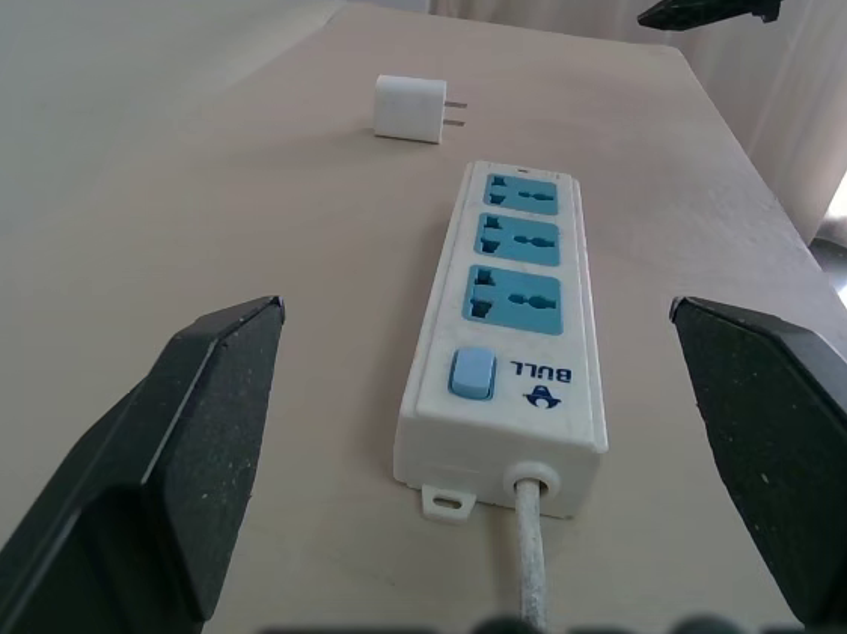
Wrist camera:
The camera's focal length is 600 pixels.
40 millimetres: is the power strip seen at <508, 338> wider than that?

Yep.

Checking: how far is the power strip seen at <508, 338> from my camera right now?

The depth is 188 millimetres.

